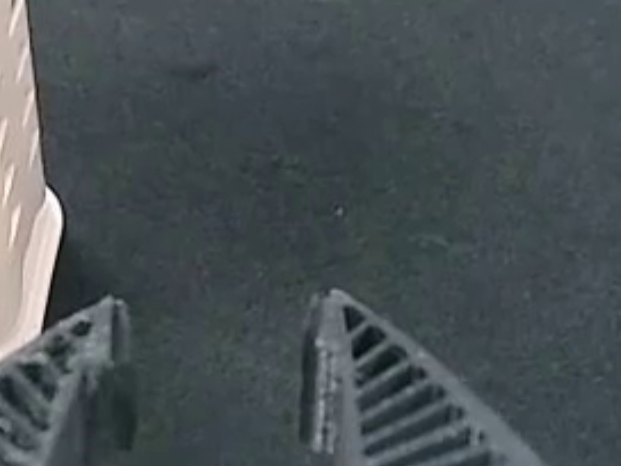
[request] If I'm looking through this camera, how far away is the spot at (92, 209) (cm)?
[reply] 30.2
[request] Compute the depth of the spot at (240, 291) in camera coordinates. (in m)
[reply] 0.291
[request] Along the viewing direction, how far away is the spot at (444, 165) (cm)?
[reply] 32.4
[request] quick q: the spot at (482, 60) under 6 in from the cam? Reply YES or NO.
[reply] NO
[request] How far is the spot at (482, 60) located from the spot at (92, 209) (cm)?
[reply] 14.1
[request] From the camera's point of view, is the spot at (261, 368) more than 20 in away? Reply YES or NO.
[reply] NO
